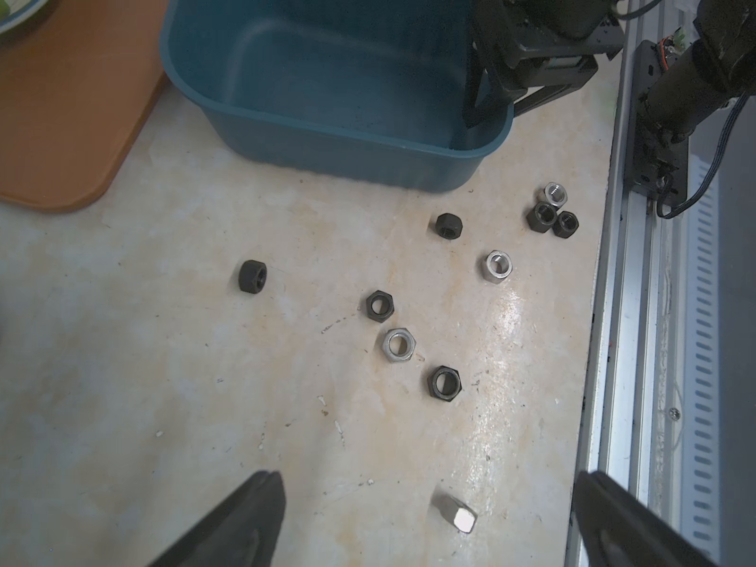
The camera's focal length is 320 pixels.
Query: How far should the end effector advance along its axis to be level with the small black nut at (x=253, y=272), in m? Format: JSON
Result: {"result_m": 0.150}
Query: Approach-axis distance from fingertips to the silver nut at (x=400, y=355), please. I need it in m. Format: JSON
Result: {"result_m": 0.134}
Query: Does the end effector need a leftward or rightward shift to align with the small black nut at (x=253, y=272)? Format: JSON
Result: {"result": "left"}
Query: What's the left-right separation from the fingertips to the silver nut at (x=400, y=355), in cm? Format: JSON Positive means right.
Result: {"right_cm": -1.4}
